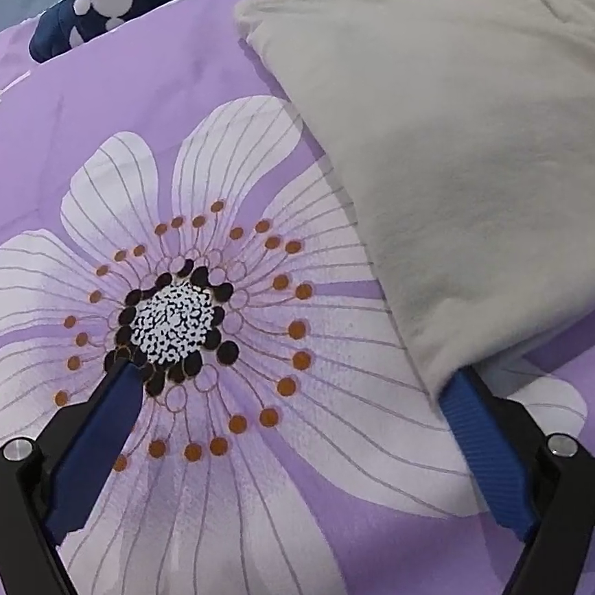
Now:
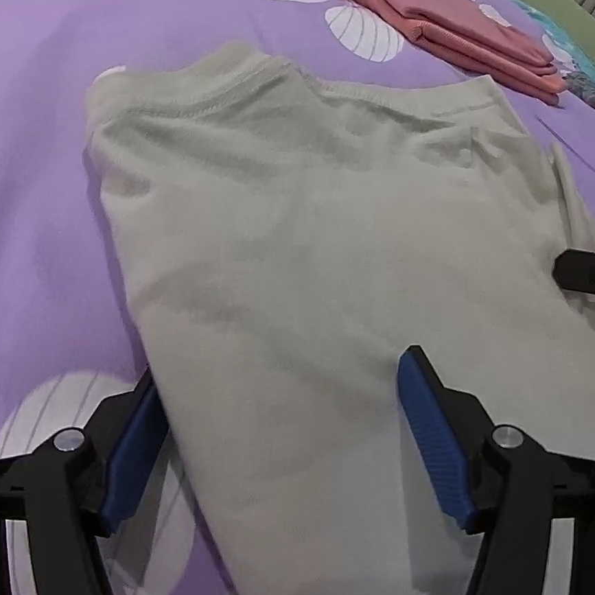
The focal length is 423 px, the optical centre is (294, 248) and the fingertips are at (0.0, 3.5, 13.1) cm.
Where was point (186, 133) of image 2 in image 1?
[285, 7]
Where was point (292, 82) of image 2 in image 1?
out of view
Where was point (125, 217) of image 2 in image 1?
[262, 48]
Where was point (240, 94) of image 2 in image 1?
out of view
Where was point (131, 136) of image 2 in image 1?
[256, 13]
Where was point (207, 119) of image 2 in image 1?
[295, 1]
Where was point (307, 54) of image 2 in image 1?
out of view
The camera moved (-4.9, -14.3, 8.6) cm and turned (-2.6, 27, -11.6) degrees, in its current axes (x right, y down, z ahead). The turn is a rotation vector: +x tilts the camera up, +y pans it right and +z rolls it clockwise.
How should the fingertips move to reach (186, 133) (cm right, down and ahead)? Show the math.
Same point in image 1: (285, 7)
Lens distortion: too large to triangulate
Depth by eye ≈ 14.0 cm
Right of the camera ≈ -3.7 cm
Down from the camera ≈ -4.0 cm
From the fingertips = (right, down, depth) - fingertips = (-3.7, -4.0, 14.0) - (0.0, 3.5, 13.1) = (-3.7, -7.5, 0.9) cm
Between the fingers? no
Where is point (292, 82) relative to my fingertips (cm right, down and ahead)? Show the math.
Same point in image 1: out of view, so can't triangulate
Depth by eye ≈ 17.5 cm
Right of the camera ≈ -0.1 cm
Down from the camera ≈ -7.3 cm
From the fingertips = (right, down, depth) - fingertips = (-0.1, -7.3, 17.5) - (0.0, 3.5, 13.1) = (-0.1, -10.8, 4.4) cm
Between the fingers? no
